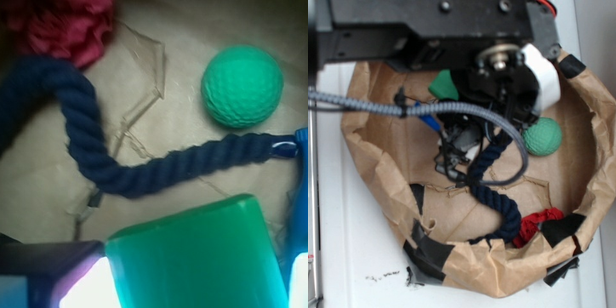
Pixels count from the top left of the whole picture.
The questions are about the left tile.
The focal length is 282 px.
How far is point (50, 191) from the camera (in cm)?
15.9
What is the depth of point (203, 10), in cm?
15.3
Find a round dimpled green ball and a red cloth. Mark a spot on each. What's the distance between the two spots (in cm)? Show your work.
Round dimpled green ball: pixel (241, 85), depth ≈ 13.0 cm
Red cloth: pixel (58, 11), depth ≈ 12.9 cm
Gap in the image plane ≈ 9.4 cm
Depth gap = 13.0 - 12.9 = 0.1 cm
Total distance = sqrt(gap in the image plane^2 + depth gap^2) = sqrt(9.4^2 + 0.1^2) = 9.4 cm
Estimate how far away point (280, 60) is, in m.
0.154
